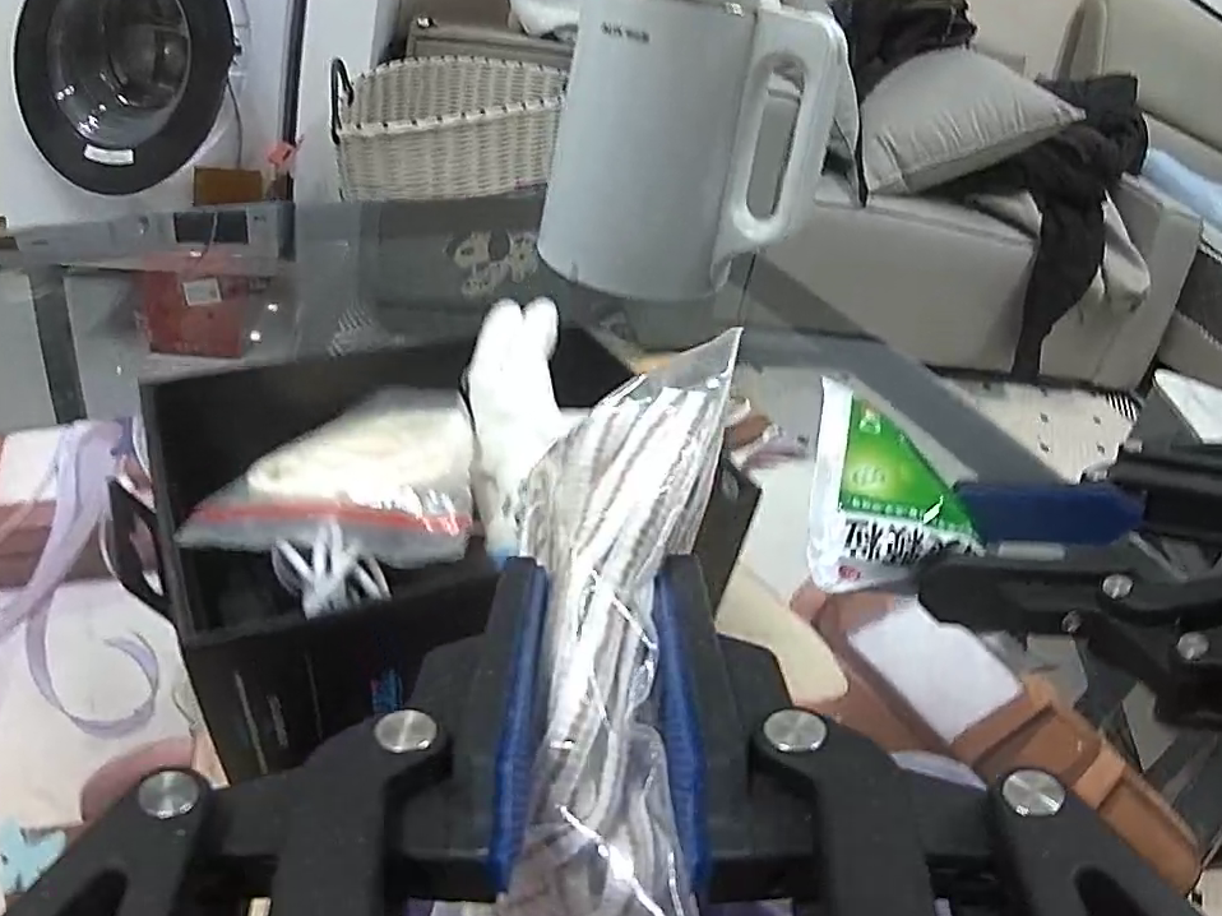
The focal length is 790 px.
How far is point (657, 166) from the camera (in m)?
0.510
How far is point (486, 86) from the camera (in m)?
1.409
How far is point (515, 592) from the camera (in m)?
0.103
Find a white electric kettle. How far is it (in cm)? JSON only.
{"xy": [683, 61], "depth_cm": 47.0}
